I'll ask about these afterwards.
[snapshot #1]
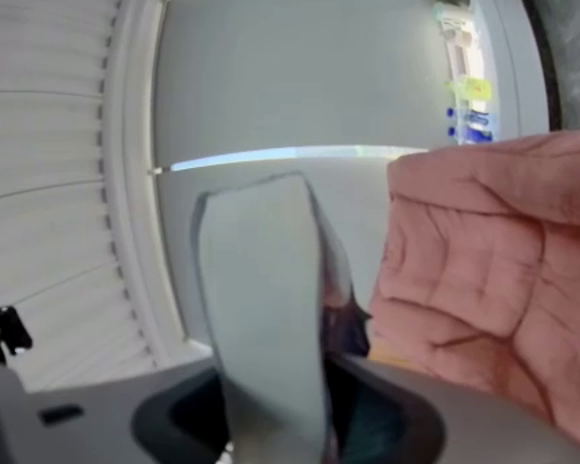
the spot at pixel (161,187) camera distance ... 1.5 meters
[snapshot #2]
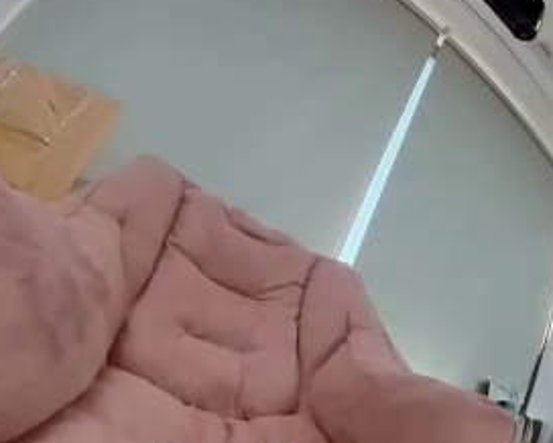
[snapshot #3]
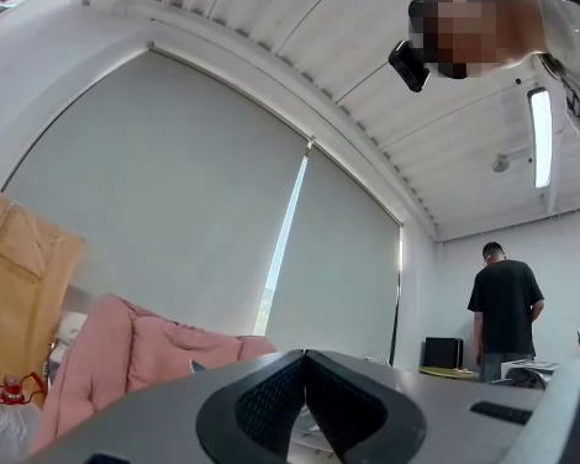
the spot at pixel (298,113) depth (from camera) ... 1.6 meters
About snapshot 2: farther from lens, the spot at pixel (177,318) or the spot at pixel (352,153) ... The spot at pixel (352,153)
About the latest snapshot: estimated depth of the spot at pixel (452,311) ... 2.0 meters
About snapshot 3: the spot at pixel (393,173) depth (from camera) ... 2.0 meters
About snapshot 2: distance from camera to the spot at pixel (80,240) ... 0.4 meters
